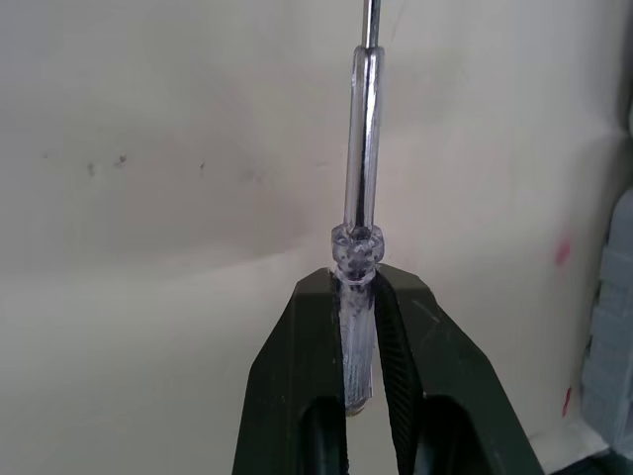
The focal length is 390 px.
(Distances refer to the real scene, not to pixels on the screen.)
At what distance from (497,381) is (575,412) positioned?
0.519 feet

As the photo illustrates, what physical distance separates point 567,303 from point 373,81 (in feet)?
0.434

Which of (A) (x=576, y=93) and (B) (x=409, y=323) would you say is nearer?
(B) (x=409, y=323)

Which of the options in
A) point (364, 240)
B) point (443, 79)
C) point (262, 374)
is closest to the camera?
point (262, 374)

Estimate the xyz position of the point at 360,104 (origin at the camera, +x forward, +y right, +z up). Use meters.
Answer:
(0.082, 0.009, 0.029)

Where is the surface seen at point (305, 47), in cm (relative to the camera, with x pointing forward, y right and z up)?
(9.7, -0.4, 4.9)

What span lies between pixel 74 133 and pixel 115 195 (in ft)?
0.053

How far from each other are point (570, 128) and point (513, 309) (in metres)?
0.068

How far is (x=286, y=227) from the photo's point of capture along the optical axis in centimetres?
10.9

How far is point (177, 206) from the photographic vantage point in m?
0.099

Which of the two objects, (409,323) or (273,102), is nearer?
(409,323)

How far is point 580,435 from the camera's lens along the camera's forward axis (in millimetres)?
188

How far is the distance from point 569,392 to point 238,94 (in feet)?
0.610

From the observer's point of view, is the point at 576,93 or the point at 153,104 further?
the point at 576,93

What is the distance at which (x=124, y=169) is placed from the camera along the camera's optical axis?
0.304 ft

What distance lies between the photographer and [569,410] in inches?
7.01

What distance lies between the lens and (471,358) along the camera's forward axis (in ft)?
0.215

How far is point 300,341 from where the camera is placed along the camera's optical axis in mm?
69

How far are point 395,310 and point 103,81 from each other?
8.1cm

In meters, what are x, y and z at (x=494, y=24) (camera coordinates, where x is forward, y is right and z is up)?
(0.112, 0.051, 0.064)

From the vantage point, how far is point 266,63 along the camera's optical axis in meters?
0.095

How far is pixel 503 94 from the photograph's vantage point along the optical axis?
12.0 centimetres

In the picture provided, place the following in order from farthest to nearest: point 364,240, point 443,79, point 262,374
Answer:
1. point 443,79
2. point 364,240
3. point 262,374
